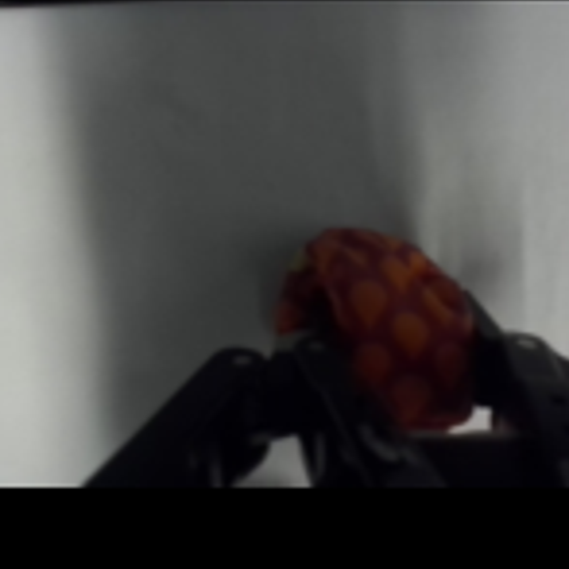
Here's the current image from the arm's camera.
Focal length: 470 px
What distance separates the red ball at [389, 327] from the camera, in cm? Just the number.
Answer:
12.1
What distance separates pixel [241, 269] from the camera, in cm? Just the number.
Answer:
16.6
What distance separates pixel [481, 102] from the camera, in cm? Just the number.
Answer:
16.6
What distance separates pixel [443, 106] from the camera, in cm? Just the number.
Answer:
16.5
